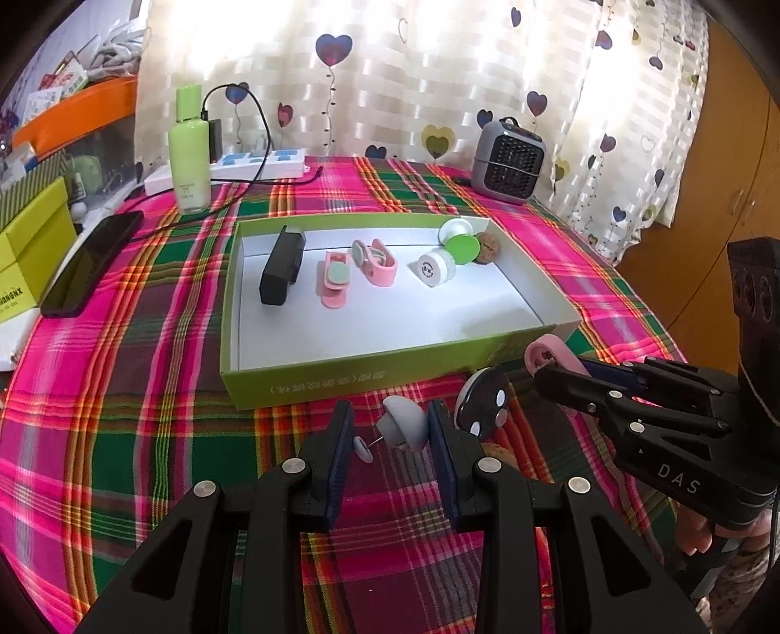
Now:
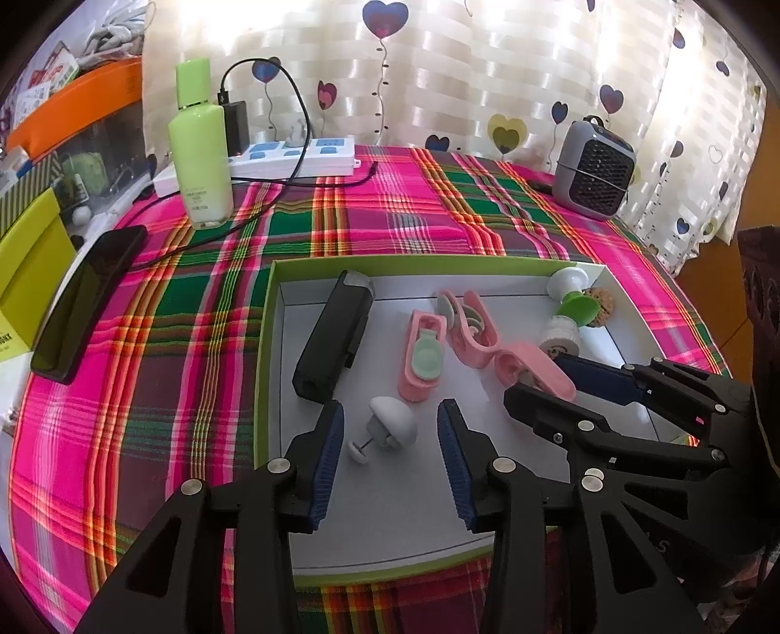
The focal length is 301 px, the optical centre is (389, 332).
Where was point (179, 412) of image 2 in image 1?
[169, 315]
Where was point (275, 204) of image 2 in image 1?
[242, 197]
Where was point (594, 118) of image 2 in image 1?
[509, 119]
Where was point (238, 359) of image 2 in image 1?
[214, 281]
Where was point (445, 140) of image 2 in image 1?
[382, 149]
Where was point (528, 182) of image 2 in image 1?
[452, 178]
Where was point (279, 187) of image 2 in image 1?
[246, 185]
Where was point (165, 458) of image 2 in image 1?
[155, 342]
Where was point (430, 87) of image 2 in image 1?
[369, 105]
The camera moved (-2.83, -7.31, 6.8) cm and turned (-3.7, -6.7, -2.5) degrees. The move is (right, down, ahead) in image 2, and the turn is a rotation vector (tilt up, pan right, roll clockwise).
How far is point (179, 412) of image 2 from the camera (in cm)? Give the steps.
Match in image 1: (169, 315)
Lens distortion: too large to triangulate
Depth ≈ 12.5 cm
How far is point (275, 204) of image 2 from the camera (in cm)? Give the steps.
Match in image 1: (242, 197)
Lens distortion: too large to triangulate
Depth ≈ 24.8 cm
